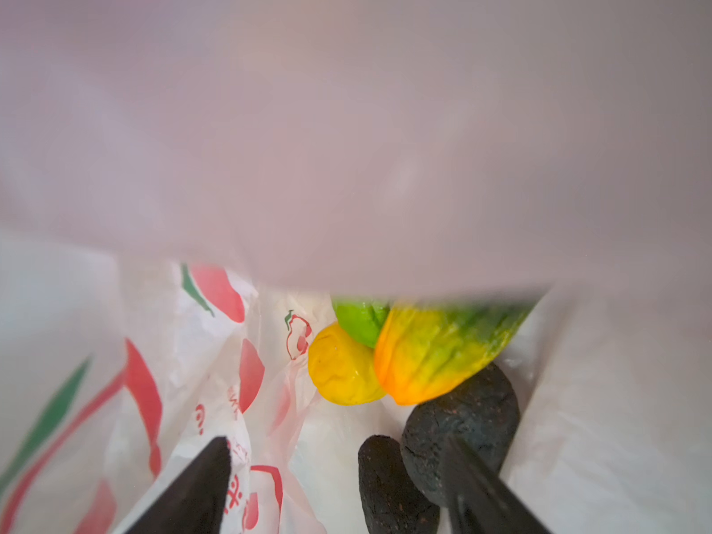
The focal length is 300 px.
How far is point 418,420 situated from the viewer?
176 millimetres

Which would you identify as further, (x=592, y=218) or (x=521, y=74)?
(x=521, y=74)

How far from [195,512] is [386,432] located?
0.821ft

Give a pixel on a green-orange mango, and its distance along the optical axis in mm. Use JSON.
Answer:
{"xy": [434, 352], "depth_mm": 157}

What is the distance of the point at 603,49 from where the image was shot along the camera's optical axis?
131 mm

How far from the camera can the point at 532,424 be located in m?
0.17

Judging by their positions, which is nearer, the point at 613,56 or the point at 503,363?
the point at 613,56

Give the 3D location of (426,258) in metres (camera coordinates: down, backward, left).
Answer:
(-0.004, -0.202, -0.046)

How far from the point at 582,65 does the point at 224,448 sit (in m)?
0.19

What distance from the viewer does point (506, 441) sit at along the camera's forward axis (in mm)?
146

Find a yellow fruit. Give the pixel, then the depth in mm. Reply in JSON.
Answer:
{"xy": [340, 365], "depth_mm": 220}

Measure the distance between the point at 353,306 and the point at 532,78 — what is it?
0.15 meters

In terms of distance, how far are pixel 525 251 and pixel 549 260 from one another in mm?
12

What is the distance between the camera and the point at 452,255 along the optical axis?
0.19 meters

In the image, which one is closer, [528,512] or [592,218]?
[528,512]

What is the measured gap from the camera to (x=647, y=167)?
0.400 ft

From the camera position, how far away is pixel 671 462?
12.2 cm

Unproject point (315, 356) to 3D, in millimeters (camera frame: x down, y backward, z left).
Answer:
(68, -234, 33)

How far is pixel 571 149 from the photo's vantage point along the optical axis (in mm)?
141
